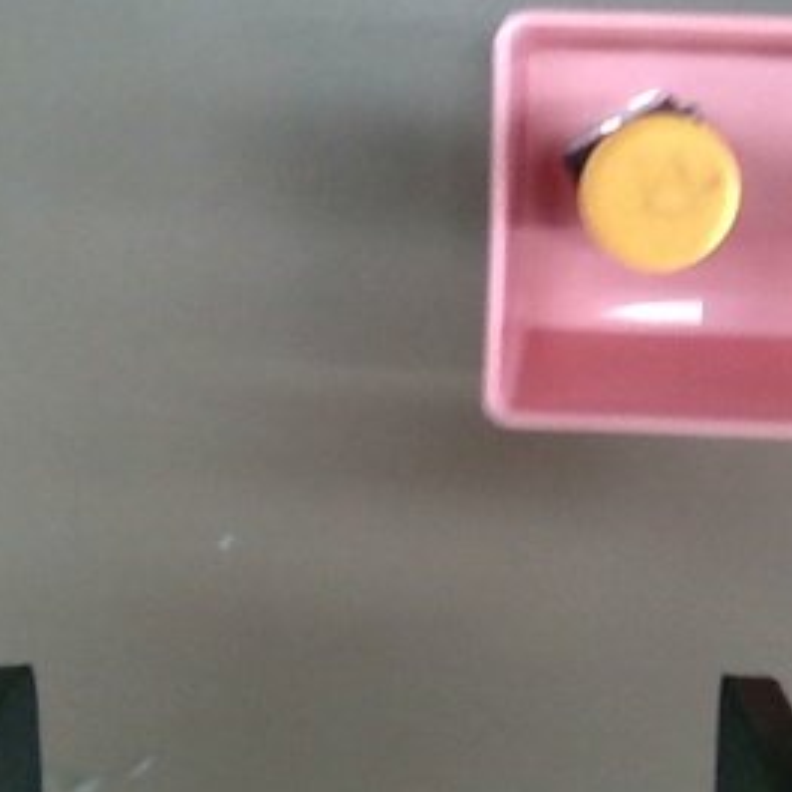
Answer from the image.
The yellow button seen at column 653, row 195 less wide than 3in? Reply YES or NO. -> YES
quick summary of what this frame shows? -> A blurry wrist-camera view of a plain grey surface with a pink tray holding a round yellow object, and dark gripper tips at the bottom corners.
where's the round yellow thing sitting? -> It's inside the pink tray.
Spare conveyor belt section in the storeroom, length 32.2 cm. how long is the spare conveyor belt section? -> The spare conveyor belt section is 32.2 cm long.
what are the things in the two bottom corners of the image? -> They look like the dark fingertips of the gripper.
